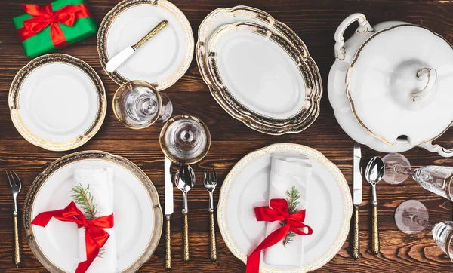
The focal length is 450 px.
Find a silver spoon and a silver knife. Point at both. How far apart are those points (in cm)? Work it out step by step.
Silver spoon: pixel (185, 187), depth ~ 88.9 cm
Silver knife: pixel (356, 198), depth ~ 90.7 cm
Offset across the image ~ 34.4 cm
Depth offset = 90.7 - 88.9 = 1.8 cm
Straight-line distance = sqrt(offset across the image**2 + depth offset**2) = sqrt(34.4**2 + 1.8**2) = 34.4 cm
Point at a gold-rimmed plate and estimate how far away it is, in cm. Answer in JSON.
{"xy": [239, 102], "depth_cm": 86.7}
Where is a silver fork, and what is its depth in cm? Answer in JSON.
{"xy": [15, 191], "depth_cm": 88.8}
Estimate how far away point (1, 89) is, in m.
0.886
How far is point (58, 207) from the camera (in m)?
0.888
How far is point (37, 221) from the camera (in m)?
0.858
